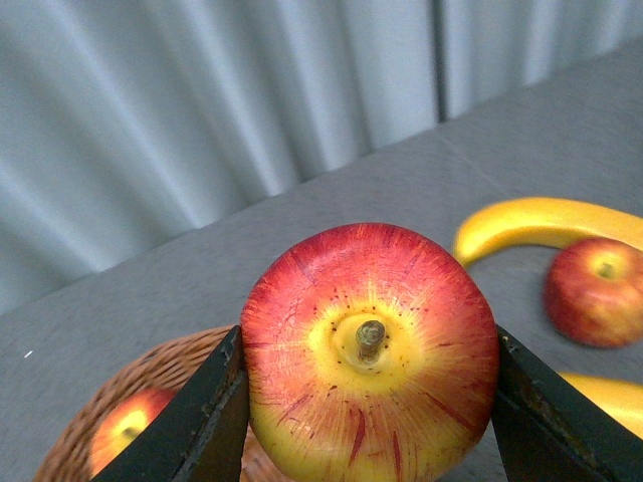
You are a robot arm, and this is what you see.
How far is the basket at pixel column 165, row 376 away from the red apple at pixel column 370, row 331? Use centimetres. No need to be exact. About 26 centimetres.
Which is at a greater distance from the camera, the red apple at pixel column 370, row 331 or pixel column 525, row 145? Pixel column 525, row 145.
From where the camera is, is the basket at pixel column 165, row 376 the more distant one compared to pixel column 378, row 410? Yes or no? Yes.
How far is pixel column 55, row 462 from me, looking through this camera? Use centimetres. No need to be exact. About 27 centimetres.
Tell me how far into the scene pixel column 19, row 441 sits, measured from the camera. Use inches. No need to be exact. About 14 inches.
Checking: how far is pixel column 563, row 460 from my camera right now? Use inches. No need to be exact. About 3 inches.
